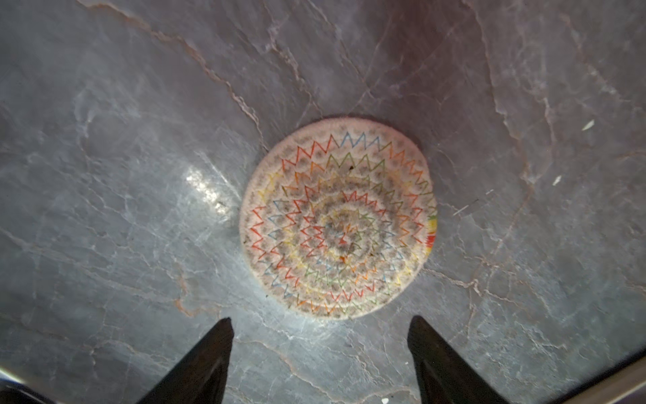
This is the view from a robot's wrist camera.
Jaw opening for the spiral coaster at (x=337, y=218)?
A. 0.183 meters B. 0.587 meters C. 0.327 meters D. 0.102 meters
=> D
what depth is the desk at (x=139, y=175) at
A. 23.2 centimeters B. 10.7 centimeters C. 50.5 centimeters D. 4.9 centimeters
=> B
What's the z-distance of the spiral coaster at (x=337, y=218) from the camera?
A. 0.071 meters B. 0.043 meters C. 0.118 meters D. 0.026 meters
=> C
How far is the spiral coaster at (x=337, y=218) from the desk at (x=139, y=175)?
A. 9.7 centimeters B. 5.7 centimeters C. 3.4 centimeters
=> A
